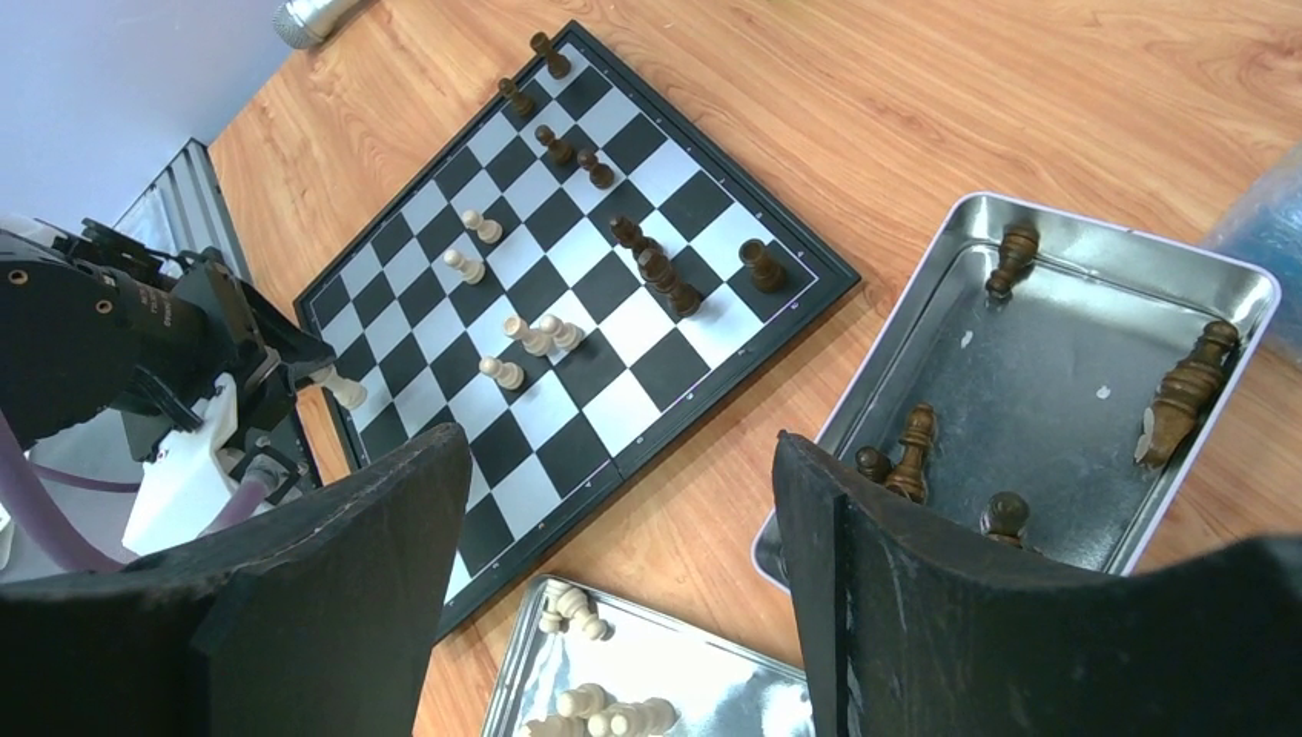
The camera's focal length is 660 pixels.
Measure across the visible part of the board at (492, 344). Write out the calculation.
True size ≈ 31.1 cm
Opposite edges: (355, 465), (718, 148)
Size in pixels = √((718 − 355)² + (465 − 148)²) = 482 px
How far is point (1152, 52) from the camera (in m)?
0.315
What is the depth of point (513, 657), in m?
0.354
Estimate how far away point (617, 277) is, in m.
0.391
